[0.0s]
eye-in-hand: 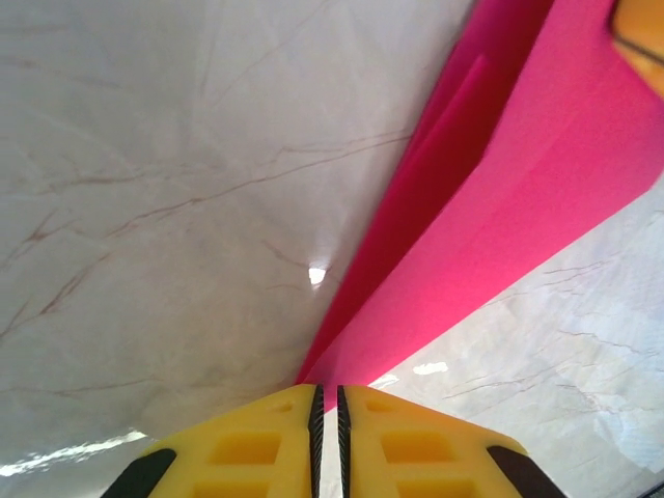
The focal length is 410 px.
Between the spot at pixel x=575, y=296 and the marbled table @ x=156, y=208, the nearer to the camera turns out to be the marbled table @ x=156, y=208.
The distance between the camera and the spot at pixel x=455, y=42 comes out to 0.076 metres.
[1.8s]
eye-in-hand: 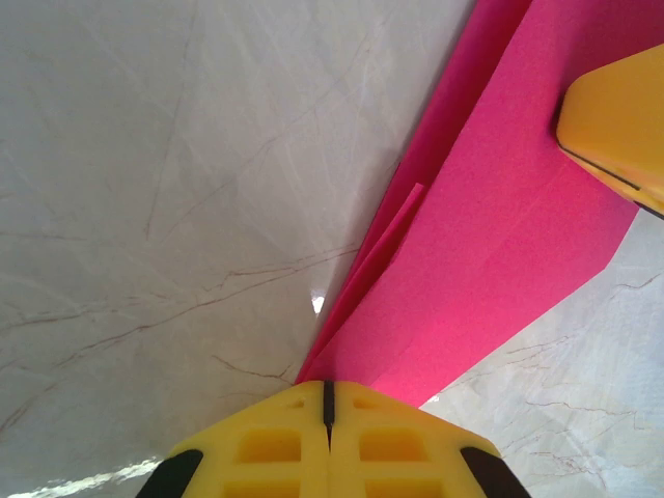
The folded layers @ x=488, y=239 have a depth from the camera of 0.099 metres.
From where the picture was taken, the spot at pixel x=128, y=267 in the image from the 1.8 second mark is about 0.064 metres away.
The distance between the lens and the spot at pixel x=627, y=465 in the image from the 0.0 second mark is 0.264 metres.
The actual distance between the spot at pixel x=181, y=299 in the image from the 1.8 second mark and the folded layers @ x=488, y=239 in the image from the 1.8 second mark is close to 0.071 metres.
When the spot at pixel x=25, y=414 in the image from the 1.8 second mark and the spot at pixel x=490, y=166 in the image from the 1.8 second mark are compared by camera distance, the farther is the spot at pixel x=490, y=166 in the image from the 1.8 second mark.
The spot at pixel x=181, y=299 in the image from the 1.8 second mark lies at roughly 0.070 metres from the camera.
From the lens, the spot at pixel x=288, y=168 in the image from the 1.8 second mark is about 0.071 metres away.
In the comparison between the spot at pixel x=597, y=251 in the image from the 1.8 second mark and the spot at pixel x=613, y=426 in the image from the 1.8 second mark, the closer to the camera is the spot at pixel x=597, y=251 in the image from the 1.8 second mark.
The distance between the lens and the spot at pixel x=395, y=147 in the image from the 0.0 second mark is 0.080 metres.
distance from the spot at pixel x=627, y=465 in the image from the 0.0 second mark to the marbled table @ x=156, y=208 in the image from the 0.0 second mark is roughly 0.334 metres
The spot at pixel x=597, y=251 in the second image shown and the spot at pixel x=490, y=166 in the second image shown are 0.065 metres apart.
